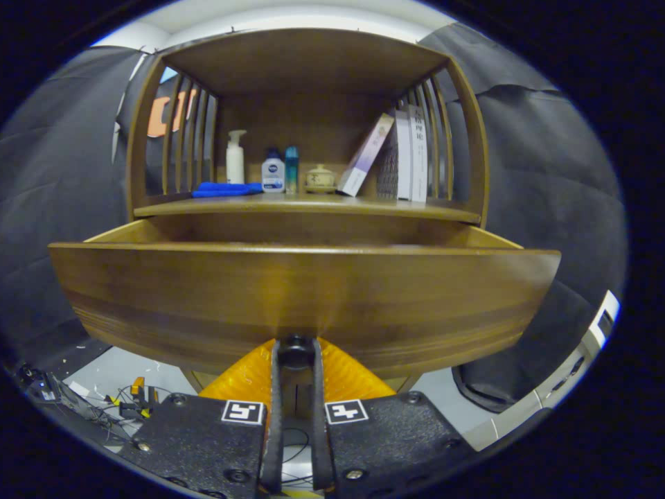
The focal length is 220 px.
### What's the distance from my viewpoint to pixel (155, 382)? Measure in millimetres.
441

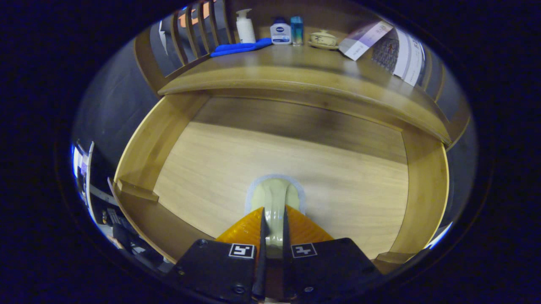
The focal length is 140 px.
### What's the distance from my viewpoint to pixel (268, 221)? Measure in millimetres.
117

